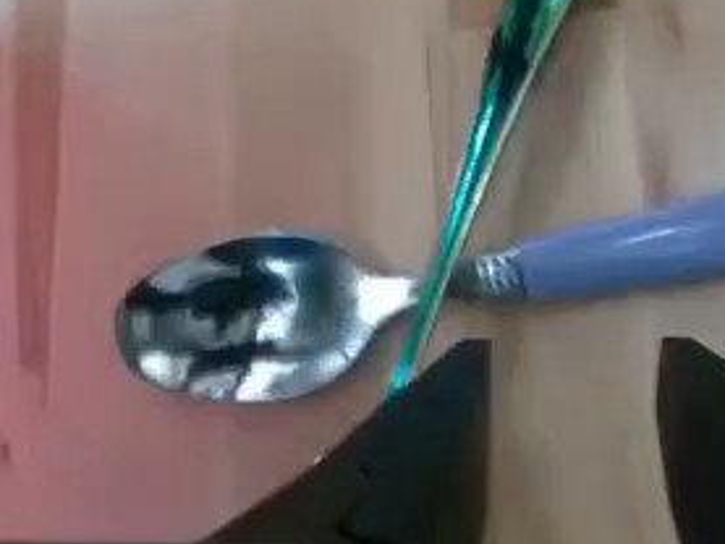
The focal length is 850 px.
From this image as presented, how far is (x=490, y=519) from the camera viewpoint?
0.165 m

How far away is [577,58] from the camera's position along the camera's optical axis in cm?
17.7

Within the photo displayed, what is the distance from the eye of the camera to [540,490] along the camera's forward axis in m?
0.163

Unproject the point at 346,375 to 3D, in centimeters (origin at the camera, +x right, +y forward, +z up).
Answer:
(-0.3, 17.9, -2.1)

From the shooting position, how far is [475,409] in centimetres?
8.6

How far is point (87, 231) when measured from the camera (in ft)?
0.676

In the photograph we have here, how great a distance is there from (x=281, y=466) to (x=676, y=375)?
107mm

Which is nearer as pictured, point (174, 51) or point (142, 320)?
point (142, 320)

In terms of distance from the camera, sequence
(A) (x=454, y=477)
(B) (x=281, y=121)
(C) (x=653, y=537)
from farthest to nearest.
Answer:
(B) (x=281, y=121)
(C) (x=653, y=537)
(A) (x=454, y=477)

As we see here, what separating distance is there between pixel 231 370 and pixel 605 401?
0.073 meters

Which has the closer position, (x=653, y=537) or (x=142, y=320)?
(x=653, y=537)

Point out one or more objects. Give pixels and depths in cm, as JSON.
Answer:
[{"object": "green-handled spoon", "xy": [498, 95], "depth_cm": 17.5}, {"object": "lavender-handled spoon", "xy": [687, 239], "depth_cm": 15.5}]

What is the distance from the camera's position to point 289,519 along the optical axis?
0.211 ft

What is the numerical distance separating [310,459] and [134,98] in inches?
3.74

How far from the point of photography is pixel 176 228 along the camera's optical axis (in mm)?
199

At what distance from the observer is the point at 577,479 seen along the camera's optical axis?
16.1cm

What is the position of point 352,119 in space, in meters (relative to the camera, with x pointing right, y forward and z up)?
(-0.002, 0.191, 0.034)

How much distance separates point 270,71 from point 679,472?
0.140m
